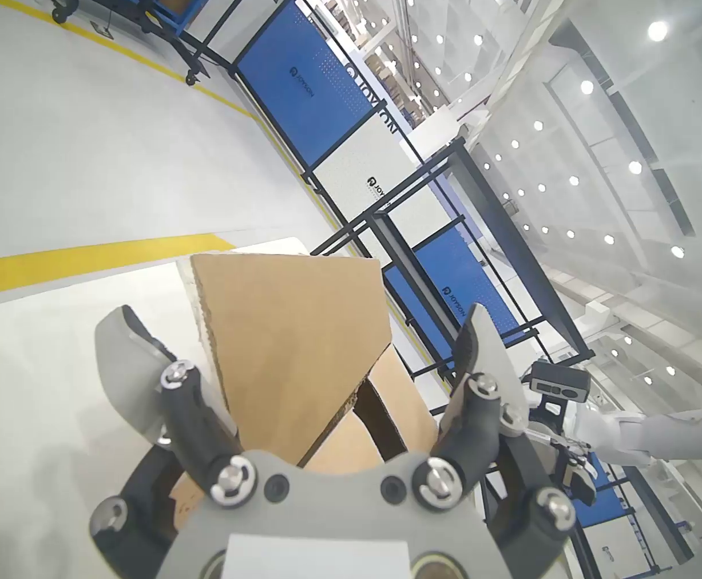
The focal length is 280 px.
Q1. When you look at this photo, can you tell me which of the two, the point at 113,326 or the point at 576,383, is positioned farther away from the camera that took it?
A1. point at 576,383

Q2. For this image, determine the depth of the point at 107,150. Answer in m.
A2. 1.071

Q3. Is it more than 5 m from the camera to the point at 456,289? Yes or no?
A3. No

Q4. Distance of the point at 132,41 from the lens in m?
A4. 1.670

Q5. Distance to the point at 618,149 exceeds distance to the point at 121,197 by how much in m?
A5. 3.035

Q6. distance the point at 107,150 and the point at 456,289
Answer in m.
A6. 3.061

